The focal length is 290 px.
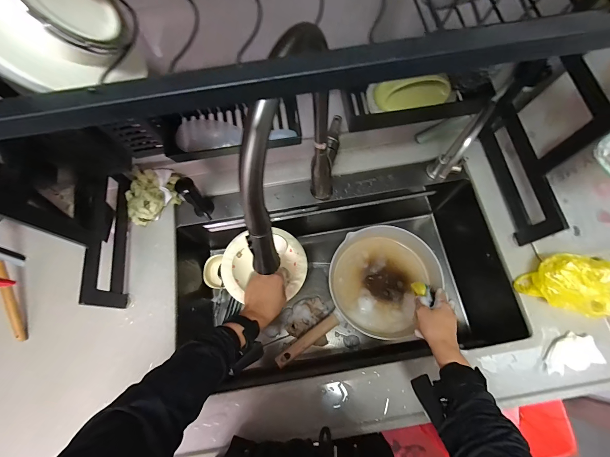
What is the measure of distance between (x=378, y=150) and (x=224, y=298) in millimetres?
565

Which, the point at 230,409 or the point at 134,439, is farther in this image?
the point at 230,409

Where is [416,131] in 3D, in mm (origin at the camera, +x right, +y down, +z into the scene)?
(270, -236, 702)

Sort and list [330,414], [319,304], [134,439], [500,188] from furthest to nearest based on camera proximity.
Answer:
1. [319,304]
2. [500,188]
3. [330,414]
4. [134,439]

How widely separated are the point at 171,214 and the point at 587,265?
0.837 m

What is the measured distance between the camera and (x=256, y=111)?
0.783 ft

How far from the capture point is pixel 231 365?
457 mm

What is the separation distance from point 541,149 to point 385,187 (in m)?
0.302

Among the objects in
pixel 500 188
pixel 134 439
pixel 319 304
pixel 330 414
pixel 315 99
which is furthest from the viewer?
pixel 319 304

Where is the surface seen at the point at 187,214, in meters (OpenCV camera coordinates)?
(-0.293, -0.036, 0.723)

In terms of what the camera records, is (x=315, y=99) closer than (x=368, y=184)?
Yes

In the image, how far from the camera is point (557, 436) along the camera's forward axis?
612 millimetres

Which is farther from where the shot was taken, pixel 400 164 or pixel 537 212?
pixel 400 164

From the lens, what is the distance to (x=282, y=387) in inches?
21.88

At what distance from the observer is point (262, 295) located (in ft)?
1.779

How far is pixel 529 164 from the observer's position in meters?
0.555

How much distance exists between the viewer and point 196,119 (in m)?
0.470

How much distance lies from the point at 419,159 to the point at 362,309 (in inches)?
16.20

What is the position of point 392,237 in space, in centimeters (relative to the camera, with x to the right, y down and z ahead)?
(24.6, 2.4, 81.4)

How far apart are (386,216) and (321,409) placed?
568 mm

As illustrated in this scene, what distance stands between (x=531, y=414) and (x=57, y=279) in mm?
1121

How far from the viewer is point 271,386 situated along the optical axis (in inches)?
22.01

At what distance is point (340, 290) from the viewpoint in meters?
0.803
